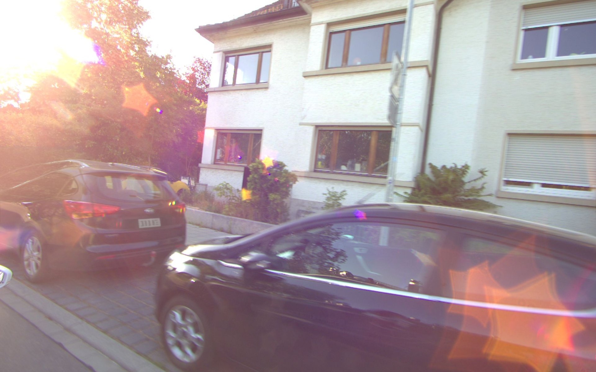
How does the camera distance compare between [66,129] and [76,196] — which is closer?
[76,196]

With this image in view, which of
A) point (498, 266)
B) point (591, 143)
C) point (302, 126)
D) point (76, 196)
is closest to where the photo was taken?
point (498, 266)

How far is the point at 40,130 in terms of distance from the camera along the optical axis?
12794 mm

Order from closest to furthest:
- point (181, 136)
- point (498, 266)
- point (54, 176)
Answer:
point (498, 266), point (54, 176), point (181, 136)

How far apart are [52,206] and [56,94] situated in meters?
16.6

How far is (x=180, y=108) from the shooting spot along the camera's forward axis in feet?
54.0

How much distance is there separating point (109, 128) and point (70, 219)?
41.4 feet

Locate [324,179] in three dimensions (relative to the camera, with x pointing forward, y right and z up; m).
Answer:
(9.10, 0.74, 0.41)

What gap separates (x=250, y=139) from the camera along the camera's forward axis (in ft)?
38.1

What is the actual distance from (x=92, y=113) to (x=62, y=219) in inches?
512

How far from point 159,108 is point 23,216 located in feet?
41.5

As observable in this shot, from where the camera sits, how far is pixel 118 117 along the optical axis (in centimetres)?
1450

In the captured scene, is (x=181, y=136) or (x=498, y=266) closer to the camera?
(x=498, y=266)

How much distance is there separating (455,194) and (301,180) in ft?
14.0

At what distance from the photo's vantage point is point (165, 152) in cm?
1745

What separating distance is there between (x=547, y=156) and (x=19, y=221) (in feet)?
32.8

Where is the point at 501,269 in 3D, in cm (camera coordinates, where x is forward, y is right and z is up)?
(256, 169, -61)

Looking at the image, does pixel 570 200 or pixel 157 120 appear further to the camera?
pixel 157 120

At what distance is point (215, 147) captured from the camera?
12.4m

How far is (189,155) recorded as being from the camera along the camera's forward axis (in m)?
18.3

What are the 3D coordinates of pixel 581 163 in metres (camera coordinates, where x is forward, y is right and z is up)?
(6.92, 6.38, 0.67)

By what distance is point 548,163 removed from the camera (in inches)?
284

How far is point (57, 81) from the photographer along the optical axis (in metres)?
17.0
